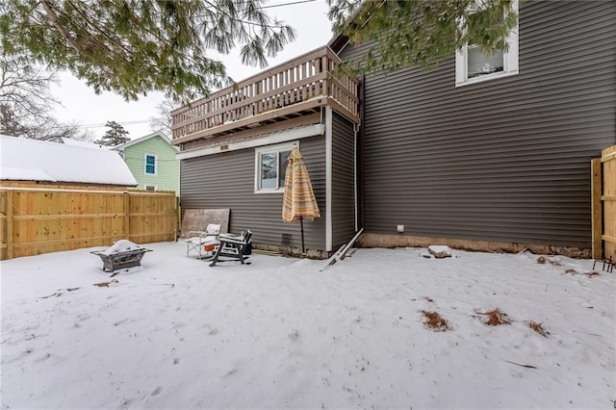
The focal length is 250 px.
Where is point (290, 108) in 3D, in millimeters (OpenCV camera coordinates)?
(-409, -2224, 5812)

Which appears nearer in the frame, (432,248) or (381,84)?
(432,248)

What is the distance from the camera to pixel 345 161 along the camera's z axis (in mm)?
6355

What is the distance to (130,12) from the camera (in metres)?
2.54

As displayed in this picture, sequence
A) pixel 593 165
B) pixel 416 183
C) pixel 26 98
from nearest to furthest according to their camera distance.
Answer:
pixel 593 165 → pixel 416 183 → pixel 26 98

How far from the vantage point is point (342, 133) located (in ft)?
20.4

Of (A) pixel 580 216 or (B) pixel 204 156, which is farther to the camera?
(B) pixel 204 156

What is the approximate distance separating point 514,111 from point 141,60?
6687 millimetres

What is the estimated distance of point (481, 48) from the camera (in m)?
2.97

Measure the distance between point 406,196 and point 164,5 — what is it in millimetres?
5782

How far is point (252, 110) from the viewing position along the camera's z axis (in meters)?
6.67

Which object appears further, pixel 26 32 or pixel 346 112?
pixel 346 112

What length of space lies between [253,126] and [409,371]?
6.37m

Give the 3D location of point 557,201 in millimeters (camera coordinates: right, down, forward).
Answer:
(4817, -65, 4875)

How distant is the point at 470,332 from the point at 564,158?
4640mm

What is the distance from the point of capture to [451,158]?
5.86 meters

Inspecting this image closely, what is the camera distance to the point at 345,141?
6.36 metres

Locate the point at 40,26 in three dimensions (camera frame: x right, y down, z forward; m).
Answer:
(-2.92, -1.95, 2.77)

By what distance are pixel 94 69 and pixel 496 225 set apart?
298 inches

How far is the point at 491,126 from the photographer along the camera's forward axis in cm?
546

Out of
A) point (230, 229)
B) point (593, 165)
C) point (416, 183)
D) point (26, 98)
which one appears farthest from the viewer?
point (26, 98)

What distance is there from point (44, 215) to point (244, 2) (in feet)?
22.2

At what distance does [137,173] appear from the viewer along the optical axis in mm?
16188
